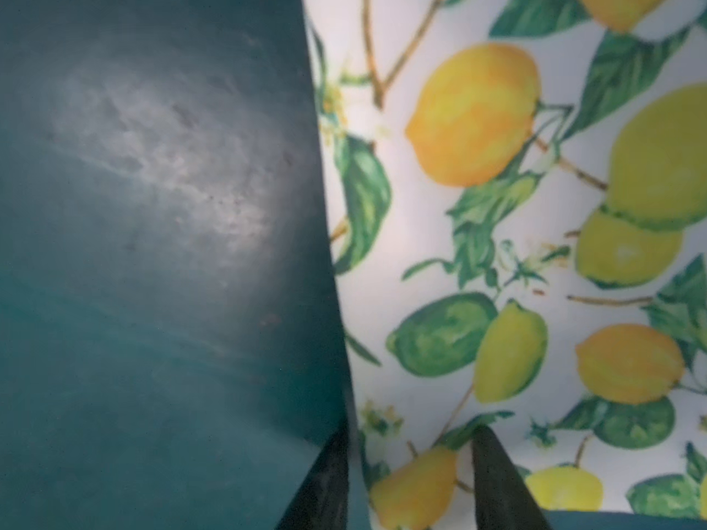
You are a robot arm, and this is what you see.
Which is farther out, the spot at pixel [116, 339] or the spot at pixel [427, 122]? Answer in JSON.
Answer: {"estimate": "spot at pixel [116, 339]"}
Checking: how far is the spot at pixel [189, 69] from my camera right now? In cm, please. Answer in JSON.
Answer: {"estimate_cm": 6.7}
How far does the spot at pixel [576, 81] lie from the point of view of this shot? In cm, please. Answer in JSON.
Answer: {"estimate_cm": 5.4}
